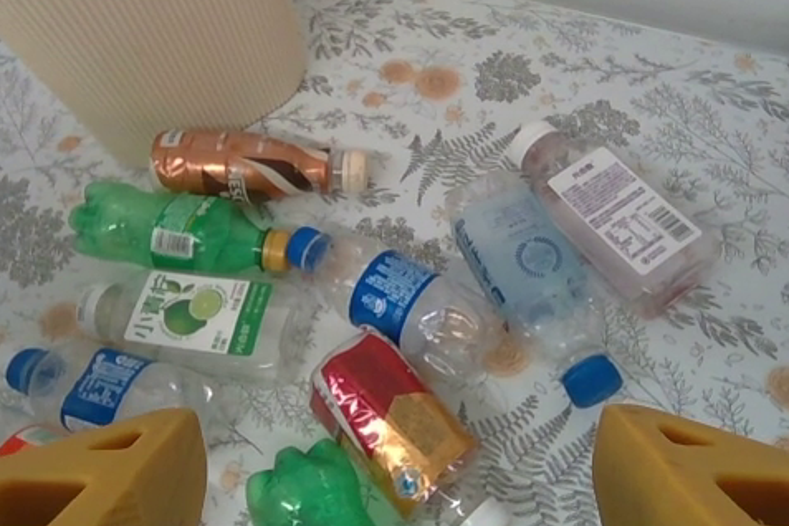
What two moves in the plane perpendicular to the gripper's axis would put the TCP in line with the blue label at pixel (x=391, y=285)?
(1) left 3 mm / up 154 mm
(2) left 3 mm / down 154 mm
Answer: (2) left 3 mm / down 154 mm
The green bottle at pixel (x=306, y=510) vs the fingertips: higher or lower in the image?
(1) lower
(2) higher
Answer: (1) lower
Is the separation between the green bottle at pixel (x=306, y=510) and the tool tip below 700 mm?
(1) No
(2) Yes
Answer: (2) Yes
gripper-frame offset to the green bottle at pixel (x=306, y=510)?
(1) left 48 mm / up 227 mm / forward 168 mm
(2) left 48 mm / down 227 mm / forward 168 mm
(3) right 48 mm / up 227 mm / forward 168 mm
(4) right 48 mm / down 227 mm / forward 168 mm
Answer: (2) left 48 mm / down 227 mm / forward 168 mm
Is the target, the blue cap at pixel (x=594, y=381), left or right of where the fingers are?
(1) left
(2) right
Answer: (2) right
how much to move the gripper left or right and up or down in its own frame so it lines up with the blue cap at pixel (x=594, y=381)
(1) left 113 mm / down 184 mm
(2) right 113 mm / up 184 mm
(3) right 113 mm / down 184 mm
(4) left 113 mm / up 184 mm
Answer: (3) right 113 mm / down 184 mm
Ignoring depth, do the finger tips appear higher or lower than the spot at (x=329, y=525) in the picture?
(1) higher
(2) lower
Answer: (1) higher
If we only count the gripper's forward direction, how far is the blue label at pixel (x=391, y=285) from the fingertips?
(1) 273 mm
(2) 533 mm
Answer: (1) 273 mm
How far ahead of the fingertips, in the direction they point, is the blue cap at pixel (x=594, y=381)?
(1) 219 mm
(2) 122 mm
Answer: (1) 219 mm
